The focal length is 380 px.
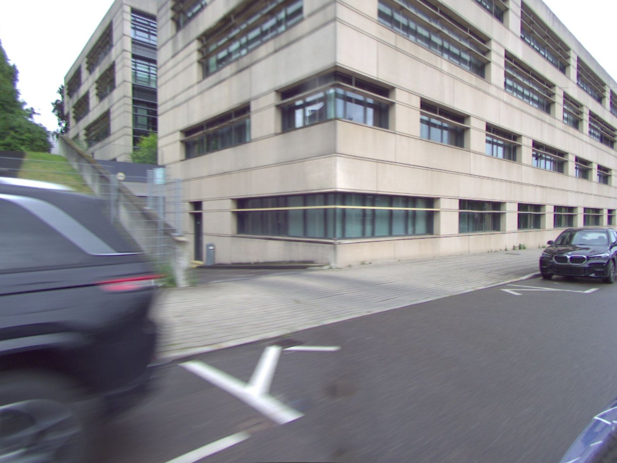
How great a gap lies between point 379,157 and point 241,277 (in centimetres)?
740

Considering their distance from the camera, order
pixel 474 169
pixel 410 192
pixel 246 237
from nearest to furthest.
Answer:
pixel 410 192 < pixel 246 237 < pixel 474 169

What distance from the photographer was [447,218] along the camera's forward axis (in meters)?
18.4

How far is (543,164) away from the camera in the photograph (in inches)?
1132

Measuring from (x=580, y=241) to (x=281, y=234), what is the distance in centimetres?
1052

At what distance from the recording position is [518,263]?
15.1 metres

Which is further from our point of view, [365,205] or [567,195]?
[567,195]

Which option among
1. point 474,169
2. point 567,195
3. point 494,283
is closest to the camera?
point 494,283

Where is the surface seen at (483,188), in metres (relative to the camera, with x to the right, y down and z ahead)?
(9.46, -2.25, 20.95)

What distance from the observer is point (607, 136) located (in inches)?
1630

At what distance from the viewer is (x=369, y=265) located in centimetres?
1341

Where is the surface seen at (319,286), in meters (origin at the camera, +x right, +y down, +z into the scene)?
(0.26, 1.27, 9.21)

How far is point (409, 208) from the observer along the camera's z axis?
17.2 meters

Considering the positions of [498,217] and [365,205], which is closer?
[365,205]

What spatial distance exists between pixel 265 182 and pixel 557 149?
2616 centimetres

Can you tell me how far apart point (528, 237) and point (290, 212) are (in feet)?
58.5

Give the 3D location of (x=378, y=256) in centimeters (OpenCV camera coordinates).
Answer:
(270, 91, 1498)

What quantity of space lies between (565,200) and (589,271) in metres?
23.1

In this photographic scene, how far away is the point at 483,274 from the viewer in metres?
12.0

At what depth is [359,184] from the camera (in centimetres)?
1412

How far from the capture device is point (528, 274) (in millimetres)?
12263

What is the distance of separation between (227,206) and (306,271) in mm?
8274
